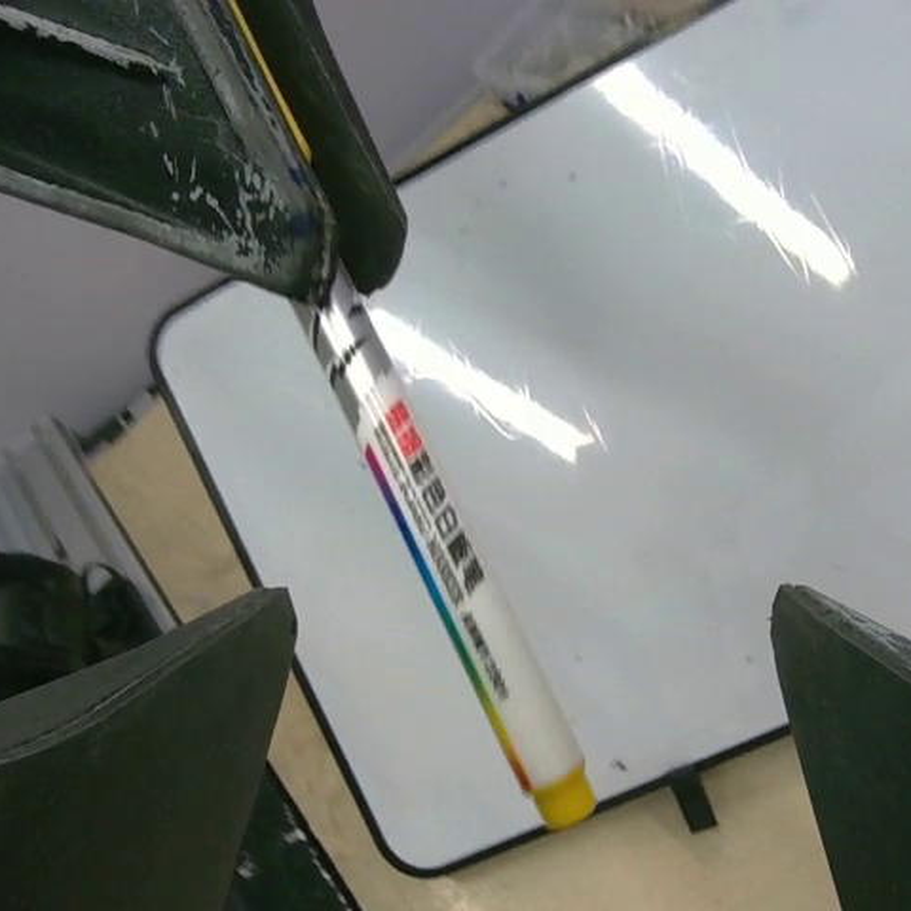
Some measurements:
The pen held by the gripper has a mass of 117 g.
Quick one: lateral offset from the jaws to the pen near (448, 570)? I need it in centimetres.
1.1 centimetres to the left
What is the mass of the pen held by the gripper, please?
It is 117 g.
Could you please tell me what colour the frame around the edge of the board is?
The frame around the board is black.
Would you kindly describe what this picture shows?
A dark gripper is holding a marker-like pen over a glossy white board that rests on a light brown surface.
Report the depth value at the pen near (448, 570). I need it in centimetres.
approx. 12.2 centimetres
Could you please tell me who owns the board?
The photo can't tell me that.
